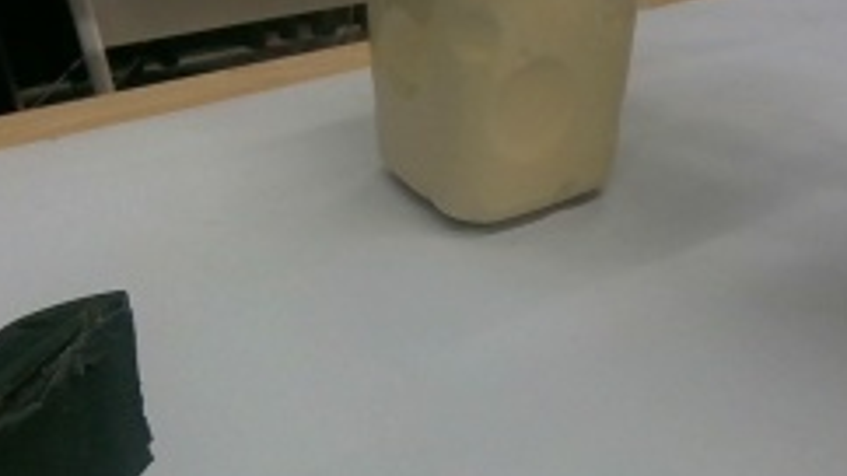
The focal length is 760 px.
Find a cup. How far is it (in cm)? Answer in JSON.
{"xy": [498, 1], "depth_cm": 24.4}
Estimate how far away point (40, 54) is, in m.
1.561
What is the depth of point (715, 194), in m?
0.326
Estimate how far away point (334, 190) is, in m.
0.329
